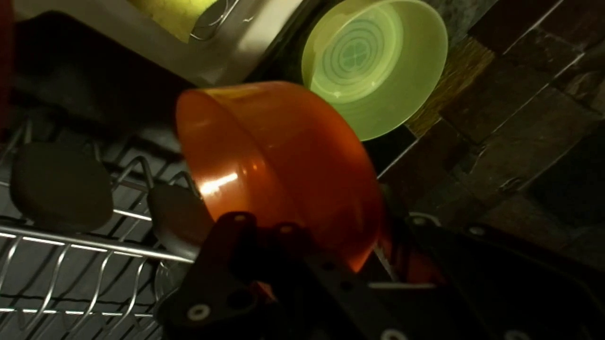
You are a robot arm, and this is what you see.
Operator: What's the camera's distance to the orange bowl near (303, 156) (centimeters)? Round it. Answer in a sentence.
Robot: In this image, the depth of the orange bowl near (303, 156) is roughly 12 centimeters.
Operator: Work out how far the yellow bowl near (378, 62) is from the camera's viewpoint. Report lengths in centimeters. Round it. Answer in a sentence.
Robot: The yellow bowl near (378, 62) is at a depth of 31 centimeters.
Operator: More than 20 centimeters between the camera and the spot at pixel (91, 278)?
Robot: yes
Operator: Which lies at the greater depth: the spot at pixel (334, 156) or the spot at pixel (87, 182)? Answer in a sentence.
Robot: Of the spot at pixel (334, 156) and the spot at pixel (87, 182), the more distant from the viewpoint is the spot at pixel (87, 182).
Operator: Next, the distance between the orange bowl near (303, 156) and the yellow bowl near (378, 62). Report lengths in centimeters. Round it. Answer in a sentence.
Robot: The orange bowl near (303, 156) and the yellow bowl near (378, 62) sit about 22 centimeters from each other.
